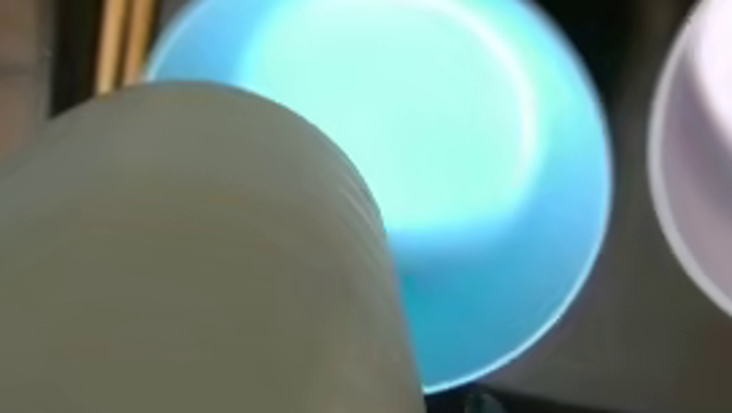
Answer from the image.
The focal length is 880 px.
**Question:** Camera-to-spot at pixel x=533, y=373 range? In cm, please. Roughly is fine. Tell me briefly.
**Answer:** Around 29 centimeters.

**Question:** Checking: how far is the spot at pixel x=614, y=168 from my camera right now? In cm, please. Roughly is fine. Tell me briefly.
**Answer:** 26 centimeters or so.

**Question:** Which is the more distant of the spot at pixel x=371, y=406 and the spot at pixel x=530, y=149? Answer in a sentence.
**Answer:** The spot at pixel x=530, y=149 is further away.

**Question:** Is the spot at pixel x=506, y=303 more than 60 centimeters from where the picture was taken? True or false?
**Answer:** false

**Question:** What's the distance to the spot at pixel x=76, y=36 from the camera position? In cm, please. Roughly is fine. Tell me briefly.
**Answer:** 26 centimeters or so.

